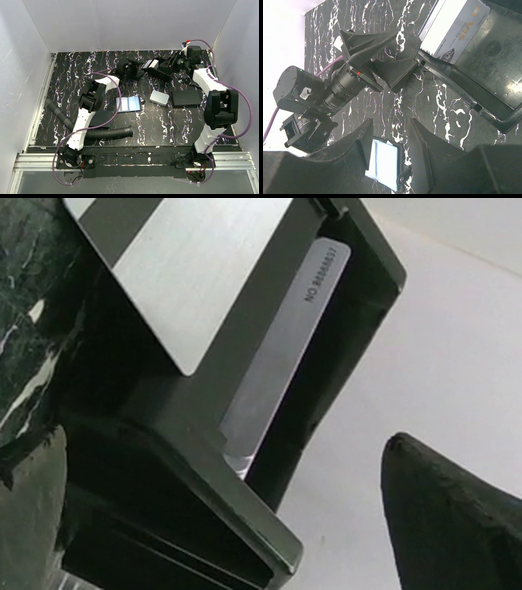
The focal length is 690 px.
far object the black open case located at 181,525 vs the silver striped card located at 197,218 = black open case
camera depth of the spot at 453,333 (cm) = 64
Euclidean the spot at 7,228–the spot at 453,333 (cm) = 57
